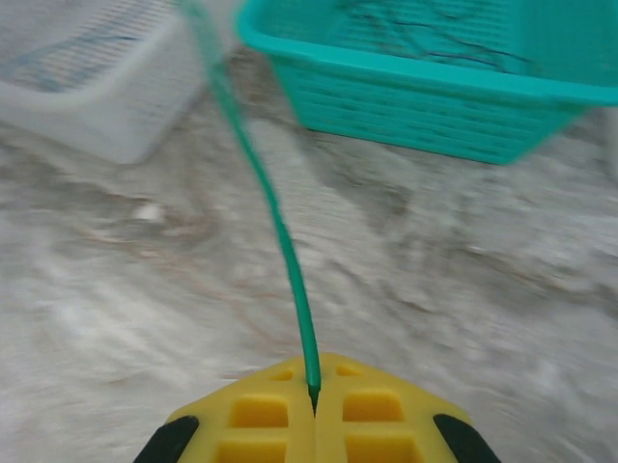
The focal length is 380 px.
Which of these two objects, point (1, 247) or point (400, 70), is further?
point (1, 247)

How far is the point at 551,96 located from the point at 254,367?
0.781 ft

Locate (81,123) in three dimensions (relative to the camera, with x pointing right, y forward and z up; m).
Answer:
(-0.151, 0.247, 0.072)

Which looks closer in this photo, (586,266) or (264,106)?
(586,266)

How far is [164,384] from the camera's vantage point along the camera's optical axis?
0.769 feet

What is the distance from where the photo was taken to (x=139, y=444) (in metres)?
0.218

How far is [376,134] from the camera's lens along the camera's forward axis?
1.033ft

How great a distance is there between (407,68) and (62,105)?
0.657ft

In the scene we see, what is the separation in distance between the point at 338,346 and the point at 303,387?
6.97 inches

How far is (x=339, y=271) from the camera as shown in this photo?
10.67 inches

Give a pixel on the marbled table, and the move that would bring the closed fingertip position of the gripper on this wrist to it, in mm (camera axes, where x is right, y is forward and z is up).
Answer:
(463, 289), offset (106, 169, -5)

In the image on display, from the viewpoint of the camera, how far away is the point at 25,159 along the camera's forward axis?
329 mm

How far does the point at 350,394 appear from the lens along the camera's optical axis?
0.234ft

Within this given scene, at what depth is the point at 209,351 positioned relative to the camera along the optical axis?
244mm

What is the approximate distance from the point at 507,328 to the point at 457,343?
36 mm

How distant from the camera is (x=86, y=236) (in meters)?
0.289

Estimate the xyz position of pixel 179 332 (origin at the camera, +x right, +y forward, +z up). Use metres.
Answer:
(-0.088, 0.251, -0.067)

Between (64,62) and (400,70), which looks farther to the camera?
(64,62)
